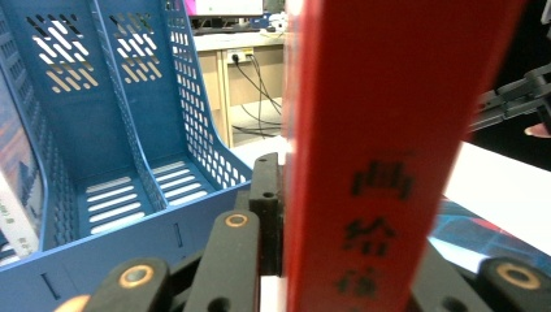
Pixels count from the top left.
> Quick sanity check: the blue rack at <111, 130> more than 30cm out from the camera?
Yes.
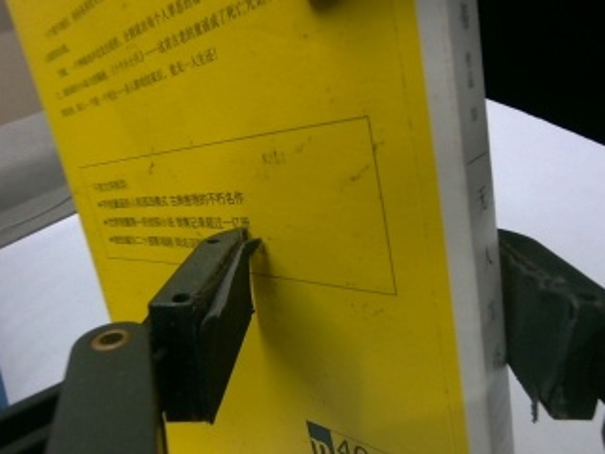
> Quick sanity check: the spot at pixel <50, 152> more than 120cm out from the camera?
Yes.
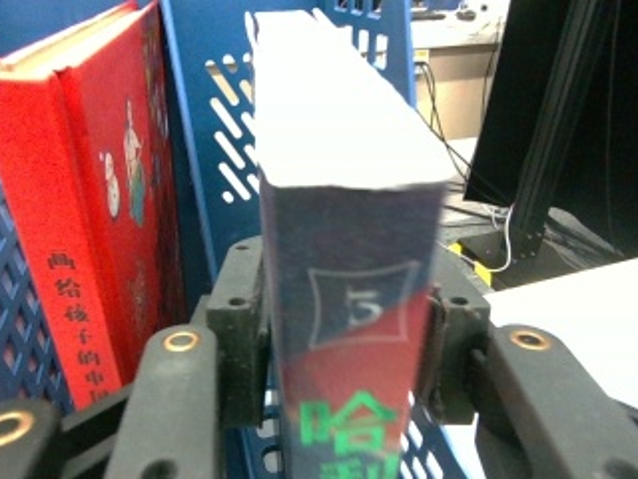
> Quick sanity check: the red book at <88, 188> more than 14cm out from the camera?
No.
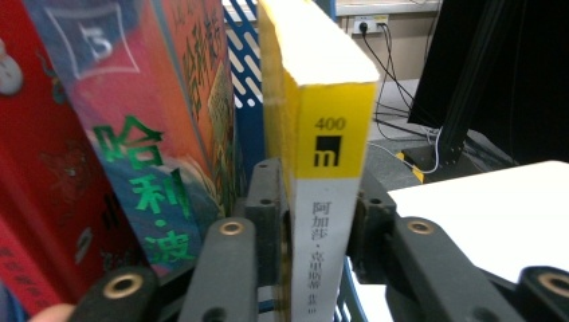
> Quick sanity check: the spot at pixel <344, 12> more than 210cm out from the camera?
No.
